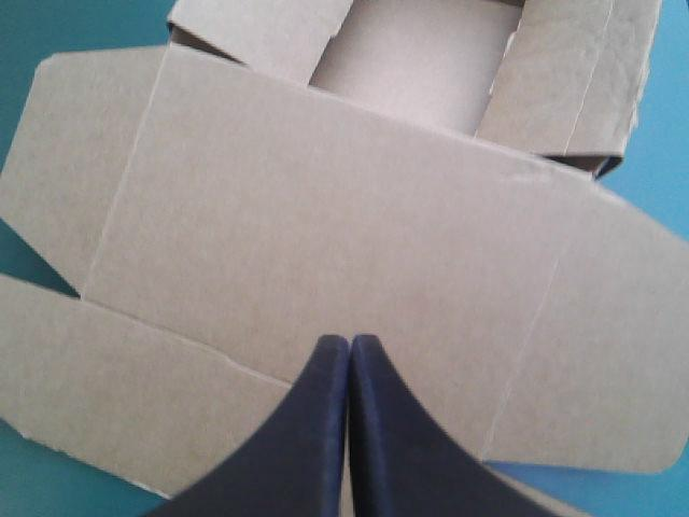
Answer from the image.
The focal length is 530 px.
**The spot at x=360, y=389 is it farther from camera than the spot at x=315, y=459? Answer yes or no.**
yes

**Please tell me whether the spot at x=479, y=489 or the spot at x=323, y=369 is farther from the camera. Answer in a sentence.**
Comparing the spot at x=323, y=369 and the spot at x=479, y=489, the more distant object is the spot at x=323, y=369.

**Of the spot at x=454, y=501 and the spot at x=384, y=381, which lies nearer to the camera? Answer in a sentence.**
Looking at the spot at x=454, y=501 and the spot at x=384, y=381, the camera sits closer to the spot at x=454, y=501.

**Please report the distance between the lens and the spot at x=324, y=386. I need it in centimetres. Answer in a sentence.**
From where the picture was taken, the spot at x=324, y=386 is about 9.4 centimeters away.

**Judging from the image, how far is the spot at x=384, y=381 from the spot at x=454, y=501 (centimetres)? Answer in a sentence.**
Measured in 3D, the distance from the spot at x=384, y=381 to the spot at x=454, y=501 is 3.5 centimeters.

